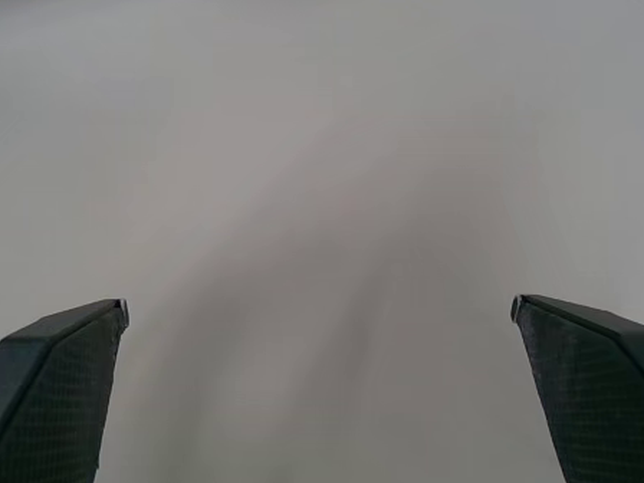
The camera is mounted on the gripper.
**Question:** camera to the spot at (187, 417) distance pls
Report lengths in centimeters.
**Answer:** Roughly 12.9 centimeters.

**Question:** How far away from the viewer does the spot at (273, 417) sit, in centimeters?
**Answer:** Close to 13.3 centimeters.

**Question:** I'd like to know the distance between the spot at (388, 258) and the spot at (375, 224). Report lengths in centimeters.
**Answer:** ~1.4 centimeters

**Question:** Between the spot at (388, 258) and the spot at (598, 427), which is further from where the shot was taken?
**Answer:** The more distant is the spot at (388, 258).

